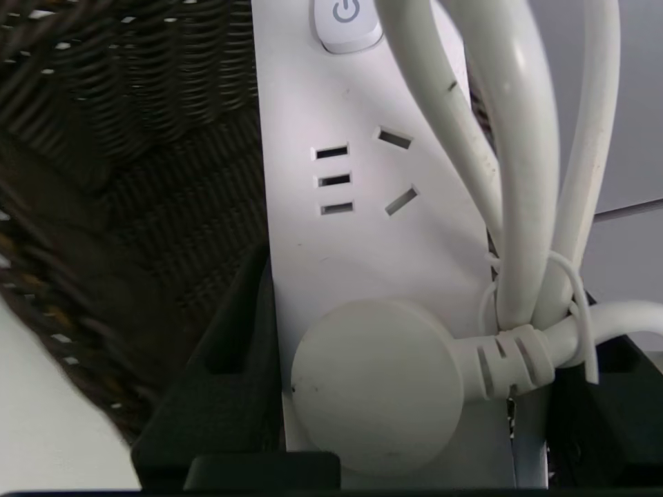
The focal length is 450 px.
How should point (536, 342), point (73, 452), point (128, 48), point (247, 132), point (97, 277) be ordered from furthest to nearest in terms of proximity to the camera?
1. point (247, 132)
2. point (73, 452)
3. point (128, 48)
4. point (97, 277)
5. point (536, 342)

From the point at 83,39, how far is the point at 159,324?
0.362ft

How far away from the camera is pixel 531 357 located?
0.077m

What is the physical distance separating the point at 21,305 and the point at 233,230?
12.8 centimetres

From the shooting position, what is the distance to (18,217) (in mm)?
124

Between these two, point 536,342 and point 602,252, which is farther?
point 602,252

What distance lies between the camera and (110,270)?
17.4 cm

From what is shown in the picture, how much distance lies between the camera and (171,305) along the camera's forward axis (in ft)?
0.733

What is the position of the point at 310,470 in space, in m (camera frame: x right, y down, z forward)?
(-0.003, 0.033, 0.067)

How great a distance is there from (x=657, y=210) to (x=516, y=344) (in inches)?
6.21

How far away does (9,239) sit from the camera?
0.122m

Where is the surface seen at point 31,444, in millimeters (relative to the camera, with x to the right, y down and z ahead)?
(-131, 86, 202)

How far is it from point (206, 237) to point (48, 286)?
114 mm

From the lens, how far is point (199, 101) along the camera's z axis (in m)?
0.236

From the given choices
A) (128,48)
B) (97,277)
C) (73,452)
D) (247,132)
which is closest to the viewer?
(97,277)

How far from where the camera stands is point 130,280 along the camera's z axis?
0.635 ft

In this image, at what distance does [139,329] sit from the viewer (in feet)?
0.511

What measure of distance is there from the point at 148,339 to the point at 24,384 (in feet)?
0.291

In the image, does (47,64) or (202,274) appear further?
(202,274)

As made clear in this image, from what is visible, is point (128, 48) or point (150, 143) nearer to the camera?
point (128, 48)

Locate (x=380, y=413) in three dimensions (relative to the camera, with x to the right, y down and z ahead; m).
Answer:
(0.009, 0.029, 0.077)

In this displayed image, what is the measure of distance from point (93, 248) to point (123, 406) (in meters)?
0.067

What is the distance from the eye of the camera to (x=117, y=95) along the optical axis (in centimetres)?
19.8
